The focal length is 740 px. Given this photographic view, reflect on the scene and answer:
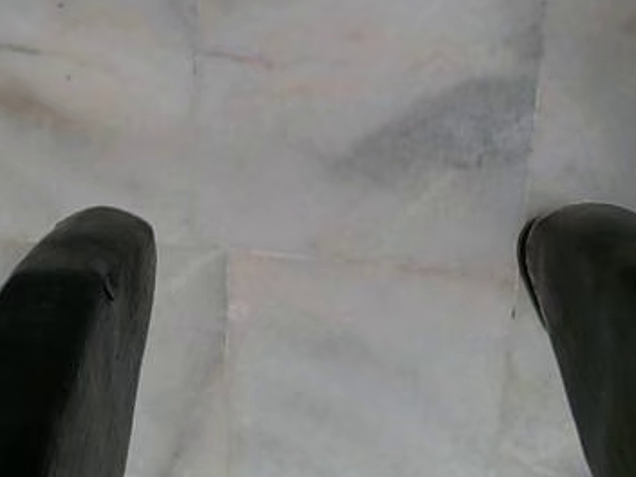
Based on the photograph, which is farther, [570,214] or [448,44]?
[448,44]

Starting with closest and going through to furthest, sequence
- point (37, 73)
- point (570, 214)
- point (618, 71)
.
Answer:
point (570, 214) → point (618, 71) → point (37, 73)

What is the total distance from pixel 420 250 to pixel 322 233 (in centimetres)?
9.0

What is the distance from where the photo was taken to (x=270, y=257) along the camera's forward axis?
2.279 ft

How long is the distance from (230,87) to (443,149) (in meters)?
0.21

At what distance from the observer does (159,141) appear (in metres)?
0.70

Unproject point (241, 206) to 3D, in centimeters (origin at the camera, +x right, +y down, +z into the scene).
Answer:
(-7.3, -3.0, 69.4)

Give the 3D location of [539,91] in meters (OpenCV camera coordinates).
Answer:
(0.190, -0.126, 0.628)

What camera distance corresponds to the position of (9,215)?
2.479 ft

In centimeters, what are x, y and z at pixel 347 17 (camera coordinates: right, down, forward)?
(2.7, -19.9, 65.2)

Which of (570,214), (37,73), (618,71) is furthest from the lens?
(37,73)

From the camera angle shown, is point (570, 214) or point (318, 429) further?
point (318, 429)

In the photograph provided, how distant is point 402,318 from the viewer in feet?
2.22

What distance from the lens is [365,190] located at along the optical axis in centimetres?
66.8

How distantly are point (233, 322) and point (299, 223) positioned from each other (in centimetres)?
11.7

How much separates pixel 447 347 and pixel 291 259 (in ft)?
0.53

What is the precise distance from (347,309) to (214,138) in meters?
0.20

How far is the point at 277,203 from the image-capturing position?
2.252 ft

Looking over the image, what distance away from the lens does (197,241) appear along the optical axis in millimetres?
708

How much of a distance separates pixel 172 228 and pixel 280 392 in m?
0.19

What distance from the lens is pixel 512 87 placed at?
0.63 m

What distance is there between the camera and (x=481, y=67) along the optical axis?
63.4 cm
